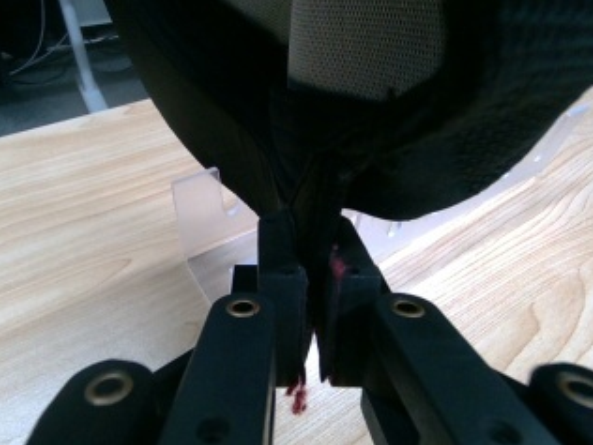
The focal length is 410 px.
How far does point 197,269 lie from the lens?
9.96 inches

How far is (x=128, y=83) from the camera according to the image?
1589 millimetres

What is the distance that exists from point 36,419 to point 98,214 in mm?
136

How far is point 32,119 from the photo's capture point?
136.9 centimetres

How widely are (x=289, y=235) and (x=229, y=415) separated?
4.9 cm

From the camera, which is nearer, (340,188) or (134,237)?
(340,188)

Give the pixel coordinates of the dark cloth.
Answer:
[389,109]

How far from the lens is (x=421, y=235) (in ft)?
0.968

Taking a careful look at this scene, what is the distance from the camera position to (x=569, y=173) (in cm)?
36.7

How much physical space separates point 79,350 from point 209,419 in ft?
0.649

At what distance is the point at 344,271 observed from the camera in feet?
0.270

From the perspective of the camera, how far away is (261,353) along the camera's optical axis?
0.061 m

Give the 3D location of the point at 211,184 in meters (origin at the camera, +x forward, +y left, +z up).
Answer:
(0.225, 0.049, 0.021)

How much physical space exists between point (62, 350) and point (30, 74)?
1784mm

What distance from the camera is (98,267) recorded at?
24.5 cm

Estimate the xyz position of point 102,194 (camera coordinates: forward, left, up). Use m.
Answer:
(0.287, 0.143, 0.021)

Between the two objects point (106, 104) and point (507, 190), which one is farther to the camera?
point (106, 104)

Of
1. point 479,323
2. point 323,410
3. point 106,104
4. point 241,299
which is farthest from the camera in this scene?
point 106,104
